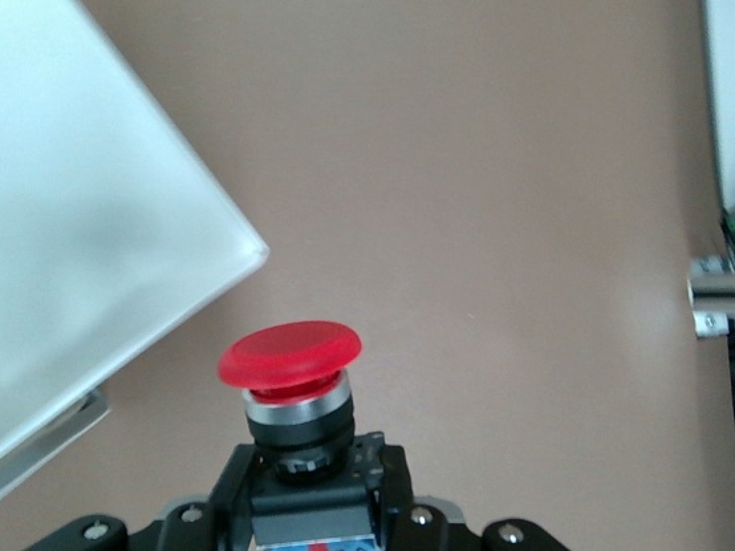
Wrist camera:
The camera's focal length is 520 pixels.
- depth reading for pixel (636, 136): 52 cm
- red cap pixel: (289, 356)
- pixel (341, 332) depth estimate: 15 cm
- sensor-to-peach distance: not in this picture
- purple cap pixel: not in view
